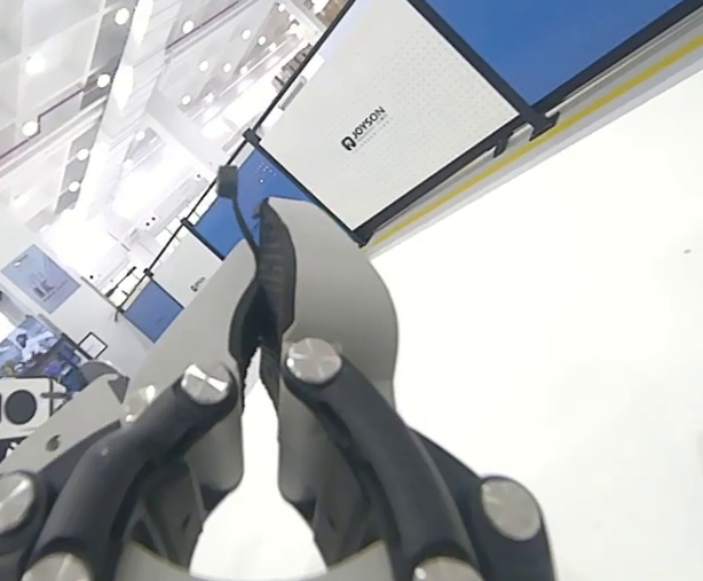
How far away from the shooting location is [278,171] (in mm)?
3141

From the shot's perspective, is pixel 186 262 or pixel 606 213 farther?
pixel 186 262

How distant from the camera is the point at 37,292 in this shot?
4.34 meters

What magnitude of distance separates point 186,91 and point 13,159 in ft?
10.11

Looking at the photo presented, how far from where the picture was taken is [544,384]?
31.8 cm

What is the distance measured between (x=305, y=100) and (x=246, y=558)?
2.65m

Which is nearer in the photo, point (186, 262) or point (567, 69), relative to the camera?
point (567, 69)

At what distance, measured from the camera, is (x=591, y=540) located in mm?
233

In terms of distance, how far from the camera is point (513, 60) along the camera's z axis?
2.29 m

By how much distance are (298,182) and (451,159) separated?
930mm

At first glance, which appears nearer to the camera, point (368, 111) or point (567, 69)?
point (567, 69)

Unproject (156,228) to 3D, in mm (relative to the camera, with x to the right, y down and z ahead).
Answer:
(-3346, -1093, 8505)

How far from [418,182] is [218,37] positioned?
716.3 centimetres

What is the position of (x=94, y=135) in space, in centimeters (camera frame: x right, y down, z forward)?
(-441.2, -269.8, 818.8)

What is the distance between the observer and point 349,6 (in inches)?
92.66

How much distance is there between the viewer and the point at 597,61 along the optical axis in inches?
86.95

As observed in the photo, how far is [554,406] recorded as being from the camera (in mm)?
300

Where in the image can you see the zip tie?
(237,204)
